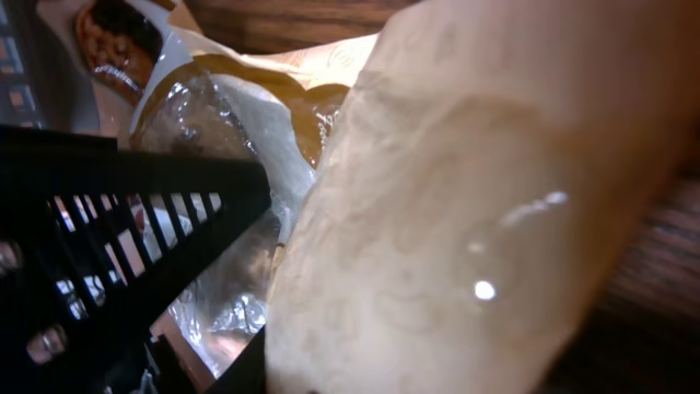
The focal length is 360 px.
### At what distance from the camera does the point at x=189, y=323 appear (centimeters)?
Maybe 13.6 centimeters.

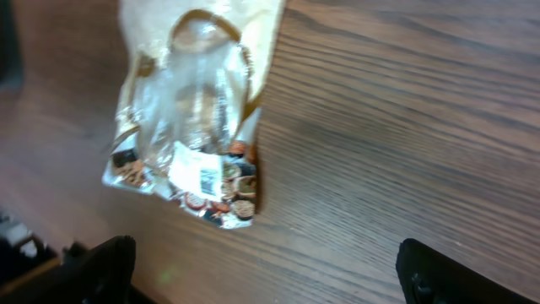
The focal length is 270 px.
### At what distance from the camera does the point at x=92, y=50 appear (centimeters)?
Maybe 27.8 centimeters.

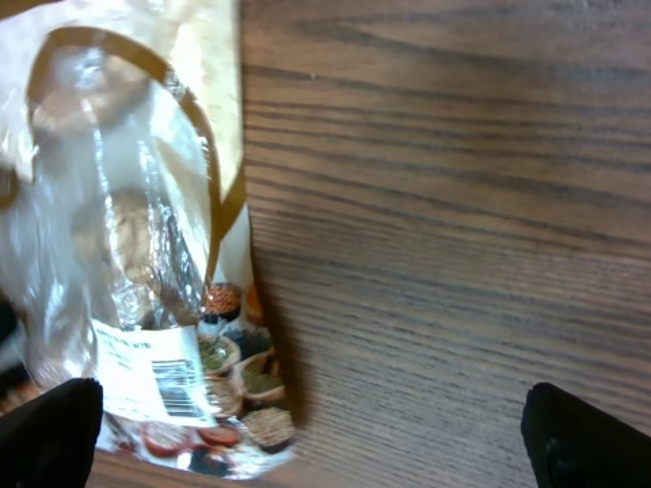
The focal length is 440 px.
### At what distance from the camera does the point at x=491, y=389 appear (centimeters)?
Maybe 14.4 centimeters.

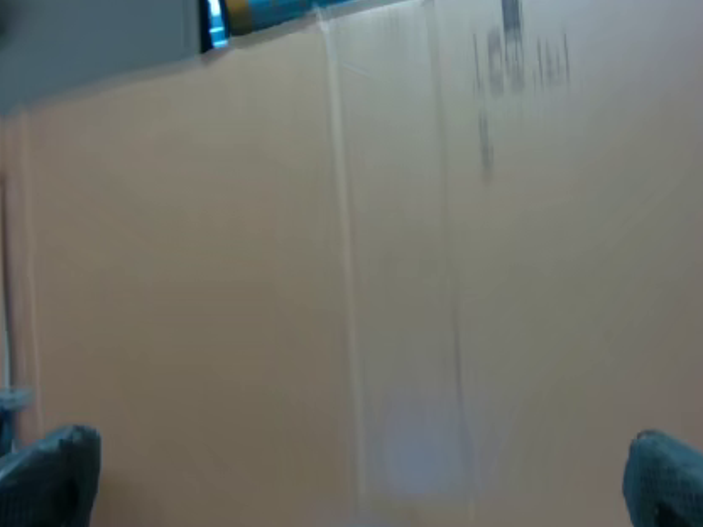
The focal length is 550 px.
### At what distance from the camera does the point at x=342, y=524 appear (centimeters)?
Maybe 73.1 centimeters.

